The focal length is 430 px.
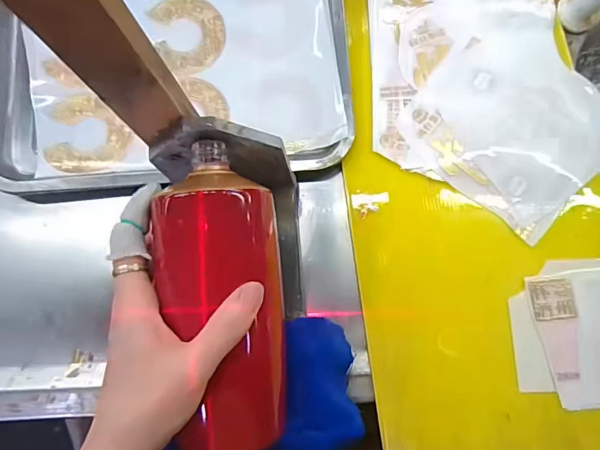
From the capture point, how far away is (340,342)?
0.343m

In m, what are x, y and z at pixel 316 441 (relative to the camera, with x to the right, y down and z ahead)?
(0.014, 0.157, 0.312)

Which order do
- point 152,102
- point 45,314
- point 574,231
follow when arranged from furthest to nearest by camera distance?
point 45,314 > point 574,231 > point 152,102

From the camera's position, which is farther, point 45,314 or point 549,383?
point 45,314

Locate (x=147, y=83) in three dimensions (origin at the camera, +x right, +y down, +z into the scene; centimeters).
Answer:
(-8.5, -8.0, 25.8)

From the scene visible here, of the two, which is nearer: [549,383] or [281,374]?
[281,374]

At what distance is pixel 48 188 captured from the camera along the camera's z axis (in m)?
0.427

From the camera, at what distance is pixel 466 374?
0.351m

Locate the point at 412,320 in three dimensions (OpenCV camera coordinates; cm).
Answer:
(9.9, 8.3, 36.7)

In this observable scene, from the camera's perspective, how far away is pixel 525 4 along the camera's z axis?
1.385ft

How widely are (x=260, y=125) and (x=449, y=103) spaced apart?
185 millimetres

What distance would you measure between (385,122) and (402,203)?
0.275 feet

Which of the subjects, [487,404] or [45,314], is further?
[45,314]

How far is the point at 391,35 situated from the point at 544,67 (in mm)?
154

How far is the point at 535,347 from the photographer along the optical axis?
1.139 feet

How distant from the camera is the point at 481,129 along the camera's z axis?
0.397 meters

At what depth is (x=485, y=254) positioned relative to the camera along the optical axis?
1.202 feet

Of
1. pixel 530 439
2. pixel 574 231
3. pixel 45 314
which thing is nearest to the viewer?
pixel 530 439

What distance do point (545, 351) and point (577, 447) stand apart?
0.253 feet

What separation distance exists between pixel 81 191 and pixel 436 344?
0.356 metres

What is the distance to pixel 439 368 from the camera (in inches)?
14.00

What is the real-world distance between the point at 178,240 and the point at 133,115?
0.088 meters

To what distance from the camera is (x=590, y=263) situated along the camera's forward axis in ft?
1.154
